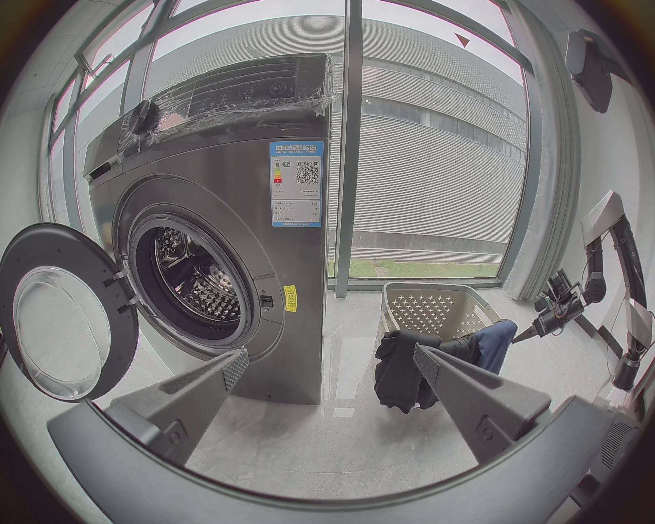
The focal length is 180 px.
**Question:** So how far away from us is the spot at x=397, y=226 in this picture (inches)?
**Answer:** Around 41.7 in.

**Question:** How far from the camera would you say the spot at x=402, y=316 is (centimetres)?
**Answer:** Around 64.2 cm.

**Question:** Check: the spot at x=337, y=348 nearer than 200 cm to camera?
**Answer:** Yes.

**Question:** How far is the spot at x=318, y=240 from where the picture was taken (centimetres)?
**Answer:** Around 24.6 cm.

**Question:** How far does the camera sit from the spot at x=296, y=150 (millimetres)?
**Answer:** Around 194 mm.

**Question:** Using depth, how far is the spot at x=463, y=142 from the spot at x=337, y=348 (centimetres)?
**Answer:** Around 139.8 cm.

